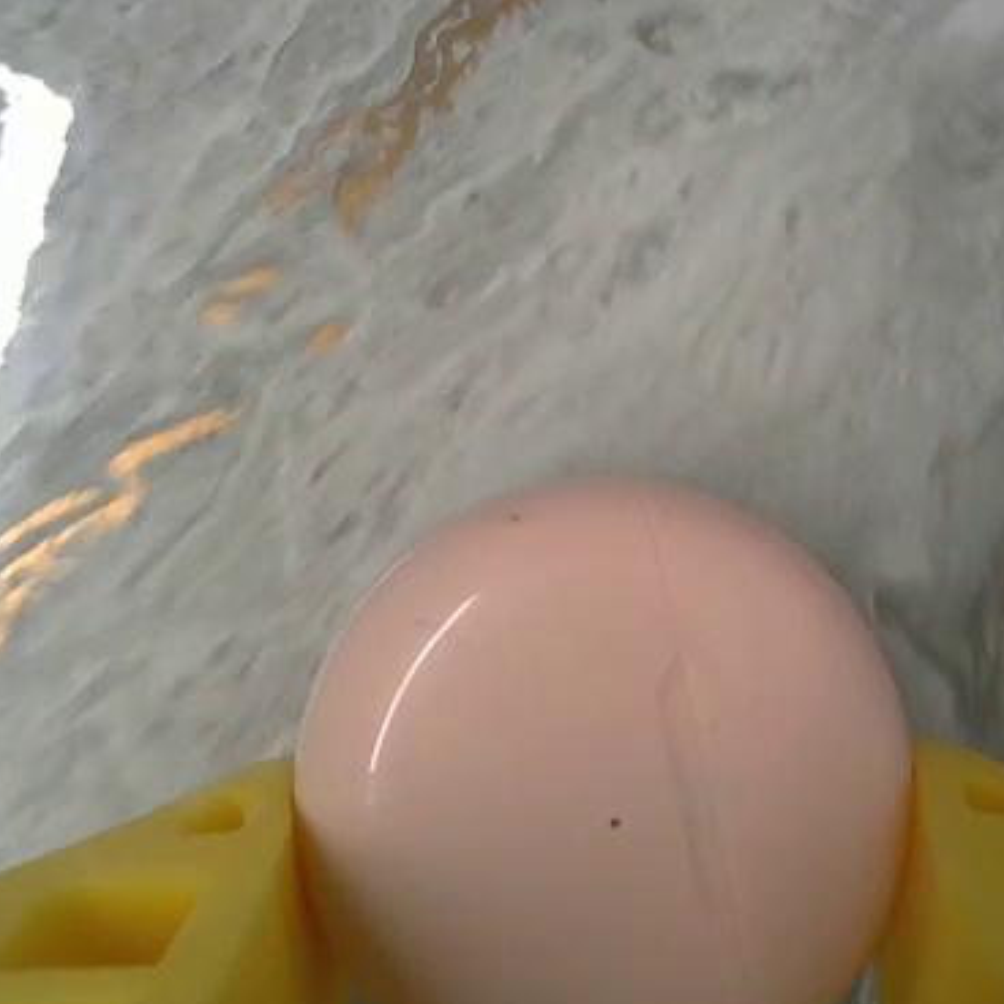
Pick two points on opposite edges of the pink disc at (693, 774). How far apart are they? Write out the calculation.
Real size ≈ 4.6 cm
Edges: (301, 774), (907, 774)
Apparent size = 907 - 301 = 606 px
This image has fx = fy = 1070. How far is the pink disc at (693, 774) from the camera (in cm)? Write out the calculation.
Depth = focal length · real size / apparent size = 1070 · 4.6 / 606 = 8.1 cm
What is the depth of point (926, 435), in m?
0.110
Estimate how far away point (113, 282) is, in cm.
10.6
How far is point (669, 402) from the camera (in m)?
0.109
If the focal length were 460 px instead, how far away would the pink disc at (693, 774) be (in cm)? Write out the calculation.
Depth = focal length · real size / apparent size = 460 · 4.6 / 606 = 3.5 cm
